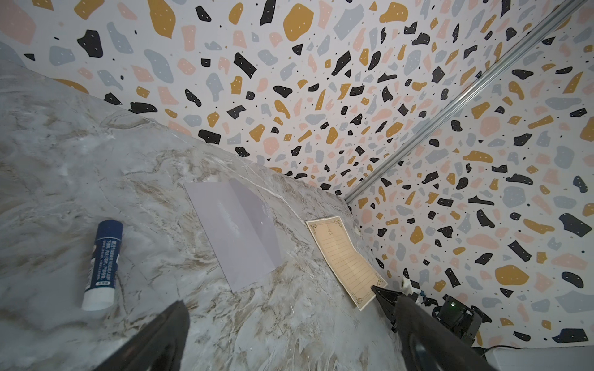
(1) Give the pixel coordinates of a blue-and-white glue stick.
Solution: (101,265)
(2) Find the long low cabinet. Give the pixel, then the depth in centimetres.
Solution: No long low cabinet in this image
